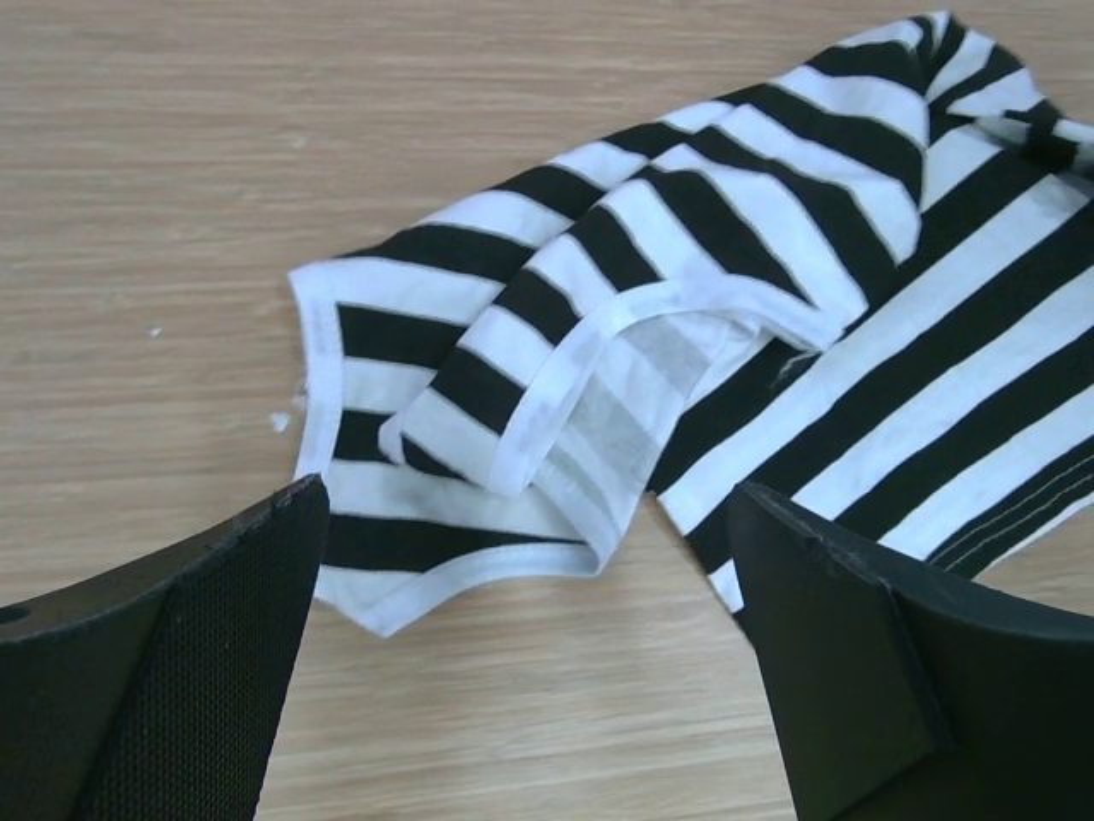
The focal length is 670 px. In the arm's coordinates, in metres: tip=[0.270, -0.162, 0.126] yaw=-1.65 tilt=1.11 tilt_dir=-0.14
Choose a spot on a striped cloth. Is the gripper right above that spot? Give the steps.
Striped cloth: at (811, 283)
Where the gripper would land: (498, 529)
Error right in the image ~ 0.116 m
Error up in the image ~ 0.091 m
Image right, in the arm's axes = (cos(yaw), sin(yaw)) = (cos(-1.65), sin(-1.65)) = (-0.079, -0.997)
Image up, in the arm's axes = (-sin(yaw), cos(yaw)) = (0.997, -0.079)
Move = error right * image right + error up * image up = 0.116 * (-0.079, -0.997) + 0.091 * (0.997, -0.079) = (0.082, -0.123) m
New position = tip + move = (0.270, -0.162) + (0.082, -0.123) = (0.352, -0.285) m
Distance to move = sqrt(0.082**2 + (-0.123)**2) = 0.148 m
Lined up (within 0.02 m)? 0.148 >= 0.02, so no
